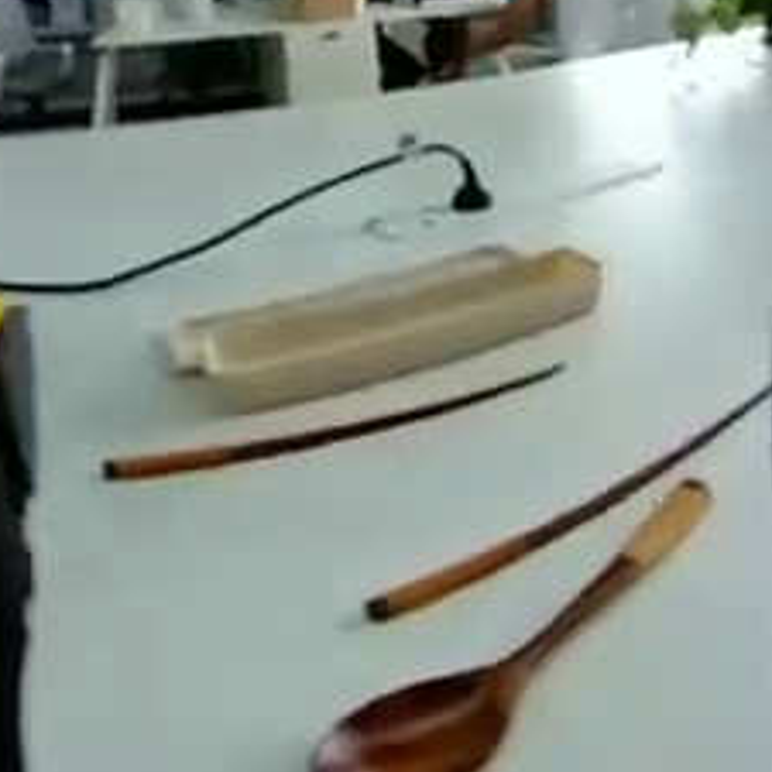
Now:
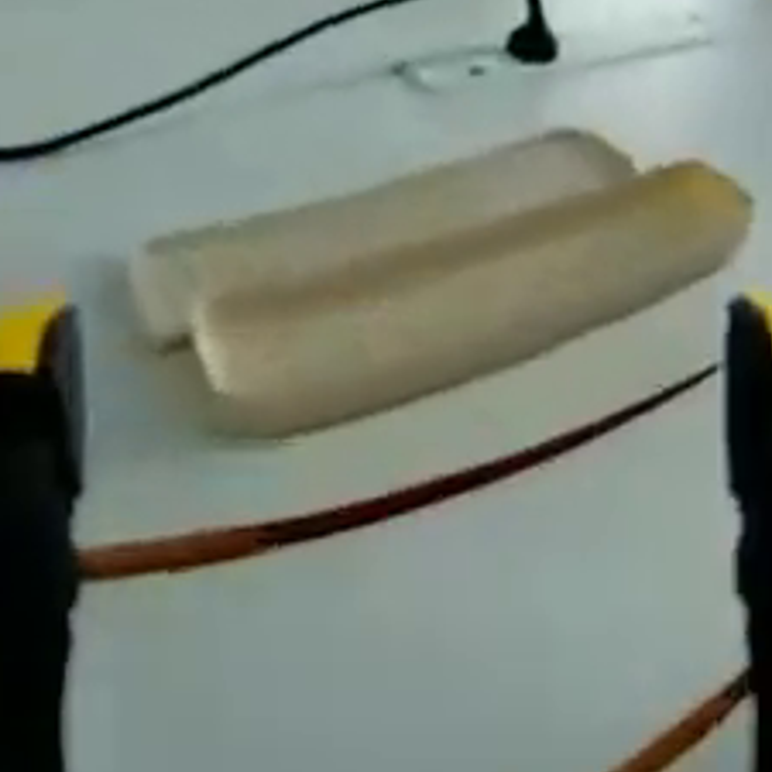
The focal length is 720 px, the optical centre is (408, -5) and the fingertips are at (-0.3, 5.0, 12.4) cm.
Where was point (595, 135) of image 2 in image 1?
[507, 246]
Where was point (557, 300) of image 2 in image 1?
[487, 325]
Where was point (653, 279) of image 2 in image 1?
[543, 311]
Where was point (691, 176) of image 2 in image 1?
[561, 259]
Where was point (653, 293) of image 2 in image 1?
[547, 322]
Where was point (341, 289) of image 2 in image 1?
[321, 327]
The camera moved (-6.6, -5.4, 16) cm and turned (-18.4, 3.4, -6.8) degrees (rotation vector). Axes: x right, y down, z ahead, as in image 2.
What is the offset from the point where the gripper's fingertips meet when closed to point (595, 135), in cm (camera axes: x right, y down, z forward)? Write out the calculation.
Same point in image 1: (507, 246)
Lens distortion: small
With the camera's turn undone = (507, 246) rotated by (18.4, -3.4, 6.8) degrees = (444, 12)
Shift in x = 444 - 595 = -151 px
Pixels from centre = 444 - 408 = 36 px
Depth = (focal length · move right - pixels from centre · move ahead) / shift = (720 · (-6.6) - 36 · 16) / (-151) = (-4752 - 576) / (-151) = -5328 / (-151) = 35.3 cm
Right of the camera ≈ 9.5 cm
Down from the camera ≈ 7.1 cm
Offset = (right, down, depth) - fingertips = (9.5, 7.1, 35.3) - (-0.3, 5.0, 12.4) = (9.8, 2.1, 22.9) cm
Is that point where the fingertips would close? no
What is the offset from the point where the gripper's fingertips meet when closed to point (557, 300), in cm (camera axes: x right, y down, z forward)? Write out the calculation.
Same point in image 1: (487, 325)
Lens distortion: large, but it has little effect on this depth
With the camera's turn undone = (487, 325) rotated by (18.4, -3.4, 6.8) degrees = (416, 77)
Shift in y = 77 - 300 = -223 px
Pixels from centre = 77 - (-5) = 82 px
Depth = (focal length · move down - pixels from centre · move ahead) / shift = (720 · (-5.4) - 82 · 16) / (-223) = (-3888 - 1312) / (-223) = -5200 / (-223) = 23.3 cm
Right of the camera ≈ 5.2 cm
Down from the camera ≈ 10.7 cm
Offset = (right, down, depth) - fingertips = (5.2, 10.7, 23.3) - (-0.3, 5.0, 12.4) = (5.5, 5.7, 10.9) cm
Is that point where the fingertips would close? no
